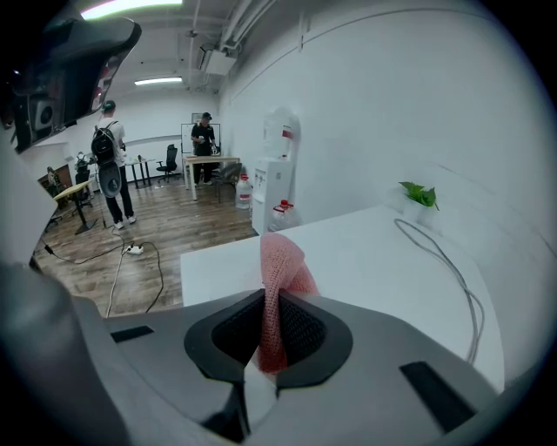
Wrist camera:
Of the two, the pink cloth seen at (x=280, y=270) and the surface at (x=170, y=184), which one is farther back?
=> the surface at (x=170, y=184)
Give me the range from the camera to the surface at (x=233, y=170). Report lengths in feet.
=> ~7.3 feet
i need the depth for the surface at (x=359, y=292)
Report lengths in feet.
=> ~0.6 feet
